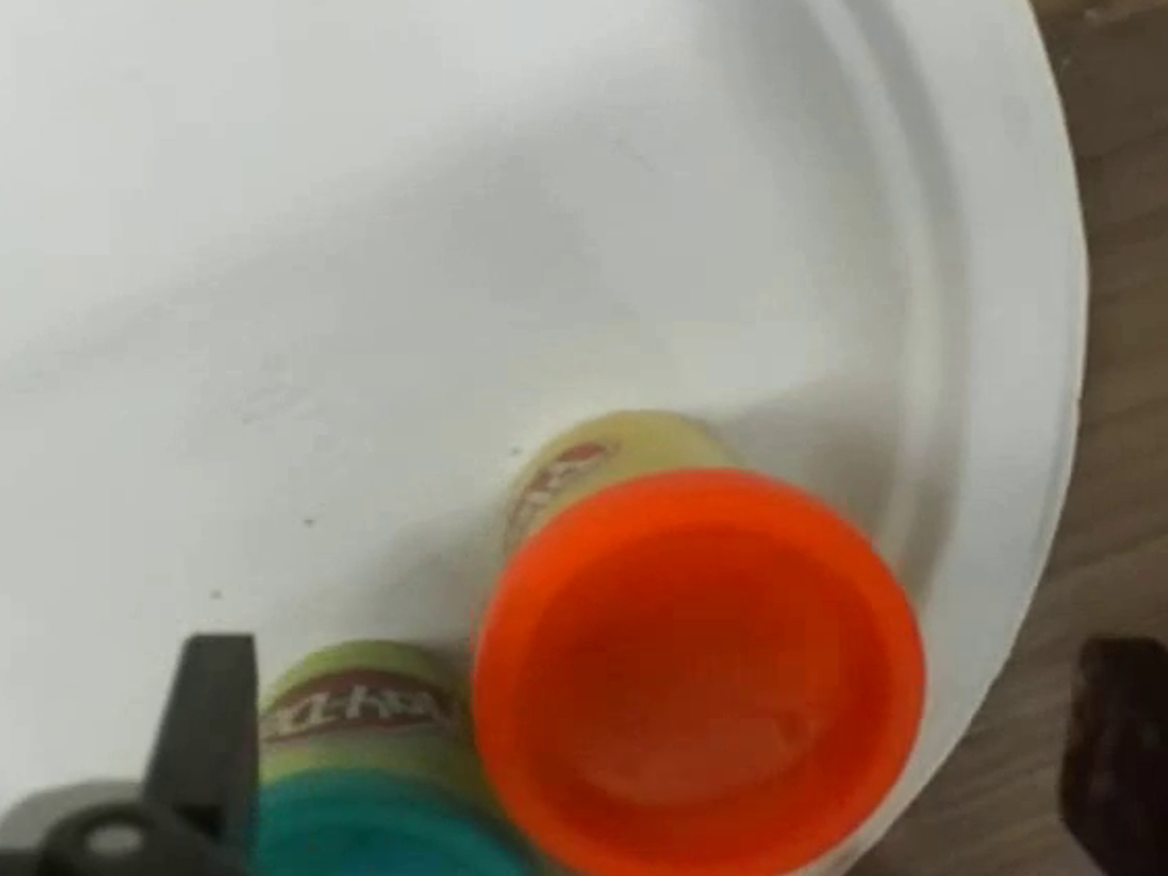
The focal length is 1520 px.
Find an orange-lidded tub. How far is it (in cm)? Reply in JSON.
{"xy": [698, 684], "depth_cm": 17.2}
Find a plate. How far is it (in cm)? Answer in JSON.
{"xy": [210, 201], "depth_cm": 20.6}
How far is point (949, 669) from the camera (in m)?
0.21
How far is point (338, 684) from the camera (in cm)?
21.4
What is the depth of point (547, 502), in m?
0.19
